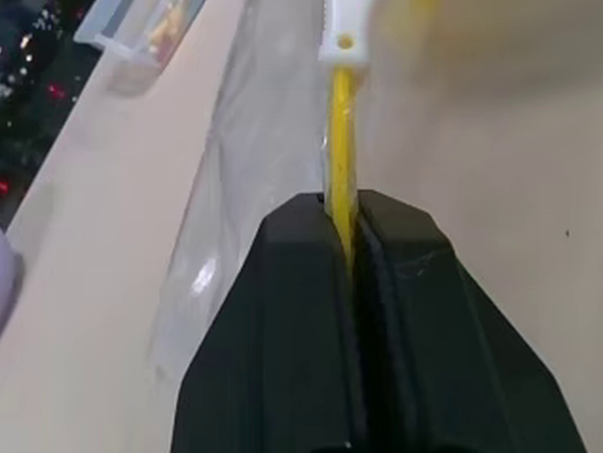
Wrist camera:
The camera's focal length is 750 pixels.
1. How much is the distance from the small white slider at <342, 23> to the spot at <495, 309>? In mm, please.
42
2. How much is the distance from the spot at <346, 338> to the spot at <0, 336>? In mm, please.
468
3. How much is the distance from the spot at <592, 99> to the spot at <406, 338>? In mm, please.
122
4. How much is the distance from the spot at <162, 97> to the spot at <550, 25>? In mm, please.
314
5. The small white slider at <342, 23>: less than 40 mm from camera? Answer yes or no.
No
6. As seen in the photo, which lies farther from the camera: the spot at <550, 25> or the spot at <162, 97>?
spot at <162, 97>
